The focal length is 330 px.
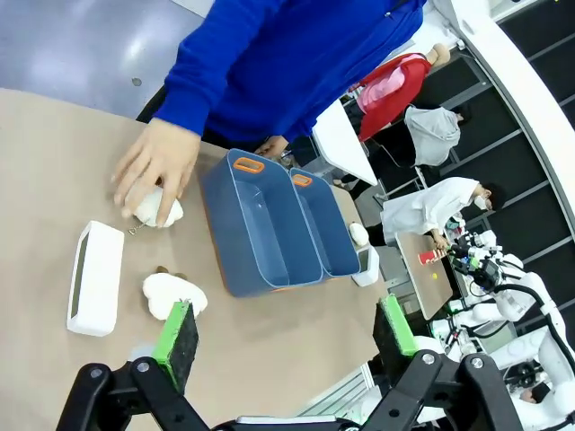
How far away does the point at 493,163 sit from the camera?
4005mm

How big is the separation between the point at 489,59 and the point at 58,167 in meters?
5.294

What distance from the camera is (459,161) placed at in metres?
4.344

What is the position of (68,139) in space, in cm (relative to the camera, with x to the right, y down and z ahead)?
(-35.0, -12.9, 42.9)

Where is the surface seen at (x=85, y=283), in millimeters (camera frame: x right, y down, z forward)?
(-226, 71, 313)

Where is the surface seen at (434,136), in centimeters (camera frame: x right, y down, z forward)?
(146.6, -83.1, 295.1)

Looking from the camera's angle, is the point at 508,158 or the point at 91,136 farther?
the point at 508,158

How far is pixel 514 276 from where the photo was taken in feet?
2.903

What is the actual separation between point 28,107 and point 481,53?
5.375 m

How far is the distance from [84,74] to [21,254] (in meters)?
1.658

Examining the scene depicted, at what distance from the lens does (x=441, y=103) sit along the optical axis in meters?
4.499

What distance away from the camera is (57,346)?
306 mm

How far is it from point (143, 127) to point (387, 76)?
2079mm

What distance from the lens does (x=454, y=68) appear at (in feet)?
14.143

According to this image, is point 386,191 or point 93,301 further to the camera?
point 386,191

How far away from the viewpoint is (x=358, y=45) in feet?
2.045

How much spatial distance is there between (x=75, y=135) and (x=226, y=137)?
46.2 cm

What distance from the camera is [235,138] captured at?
863 mm

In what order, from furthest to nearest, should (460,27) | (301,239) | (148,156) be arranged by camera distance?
(460,27) > (301,239) > (148,156)

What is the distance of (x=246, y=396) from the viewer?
0.493 m

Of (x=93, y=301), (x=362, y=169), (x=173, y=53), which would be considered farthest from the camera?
(x=173, y=53)

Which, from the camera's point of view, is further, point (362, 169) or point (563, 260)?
point (563, 260)

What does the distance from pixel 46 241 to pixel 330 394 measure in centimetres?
84.0
